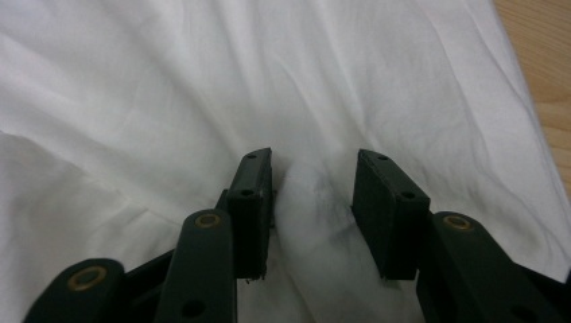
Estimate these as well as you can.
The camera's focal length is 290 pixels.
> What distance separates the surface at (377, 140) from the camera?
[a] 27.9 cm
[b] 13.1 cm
[b]
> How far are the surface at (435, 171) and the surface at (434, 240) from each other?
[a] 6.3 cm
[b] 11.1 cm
[a]
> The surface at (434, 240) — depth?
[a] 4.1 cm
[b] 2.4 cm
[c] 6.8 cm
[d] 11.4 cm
[c]
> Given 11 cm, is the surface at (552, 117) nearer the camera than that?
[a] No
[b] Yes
[a]
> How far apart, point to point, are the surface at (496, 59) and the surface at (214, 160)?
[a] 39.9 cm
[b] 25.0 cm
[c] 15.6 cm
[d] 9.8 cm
[c]
